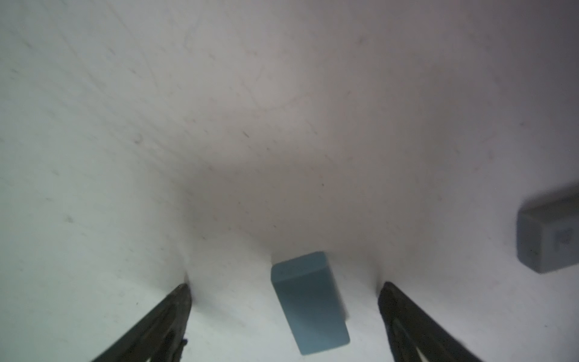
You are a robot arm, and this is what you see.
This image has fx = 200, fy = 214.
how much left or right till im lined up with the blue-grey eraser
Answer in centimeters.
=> 0.9 centimeters to the right.
